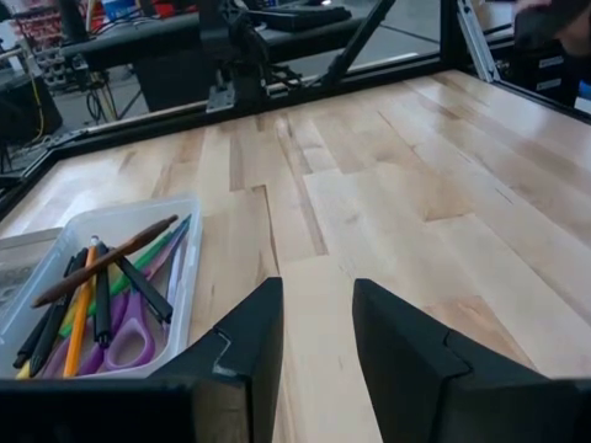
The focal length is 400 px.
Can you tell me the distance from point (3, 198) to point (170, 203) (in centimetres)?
31.1

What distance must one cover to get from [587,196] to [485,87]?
317mm

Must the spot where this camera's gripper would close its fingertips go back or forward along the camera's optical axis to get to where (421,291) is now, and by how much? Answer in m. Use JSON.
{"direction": "forward", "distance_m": 0.178}

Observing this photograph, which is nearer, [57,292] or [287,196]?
[57,292]

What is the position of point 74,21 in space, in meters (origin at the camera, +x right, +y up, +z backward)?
(-0.553, 0.500, -0.972)

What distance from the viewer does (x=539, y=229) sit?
1.069 ft

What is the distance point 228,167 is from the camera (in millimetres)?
534

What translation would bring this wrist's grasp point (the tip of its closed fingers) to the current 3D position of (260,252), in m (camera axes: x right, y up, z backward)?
(-0.039, -0.008, -0.251)

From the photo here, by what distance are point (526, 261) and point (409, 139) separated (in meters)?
0.25

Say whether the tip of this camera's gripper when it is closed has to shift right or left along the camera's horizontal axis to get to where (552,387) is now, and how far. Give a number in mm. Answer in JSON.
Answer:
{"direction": "right", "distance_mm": 19}

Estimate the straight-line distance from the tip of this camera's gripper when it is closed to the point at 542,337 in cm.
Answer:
19.7

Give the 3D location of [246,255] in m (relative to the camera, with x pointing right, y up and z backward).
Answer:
(-0.045, -0.031, -0.363)

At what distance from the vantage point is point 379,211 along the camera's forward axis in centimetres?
38.7

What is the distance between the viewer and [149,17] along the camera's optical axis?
1.15 metres

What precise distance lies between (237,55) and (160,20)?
53.4cm

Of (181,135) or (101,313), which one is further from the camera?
(181,135)

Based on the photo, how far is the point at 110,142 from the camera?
69.4cm

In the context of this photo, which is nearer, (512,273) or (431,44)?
(512,273)

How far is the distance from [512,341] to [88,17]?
3.977 feet

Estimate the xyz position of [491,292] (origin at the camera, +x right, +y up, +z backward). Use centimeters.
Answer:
(13.5, -4.9, -27.8)

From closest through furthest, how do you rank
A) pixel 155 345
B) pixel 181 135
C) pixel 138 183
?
pixel 155 345 → pixel 138 183 → pixel 181 135

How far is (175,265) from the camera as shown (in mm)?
361

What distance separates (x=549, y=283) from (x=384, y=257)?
11.2 centimetres

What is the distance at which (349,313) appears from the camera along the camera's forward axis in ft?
0.93

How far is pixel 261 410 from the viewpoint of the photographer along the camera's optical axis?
0.07 meters

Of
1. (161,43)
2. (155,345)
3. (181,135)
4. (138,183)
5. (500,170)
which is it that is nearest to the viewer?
(155,345)

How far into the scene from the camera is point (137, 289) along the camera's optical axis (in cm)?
31.9
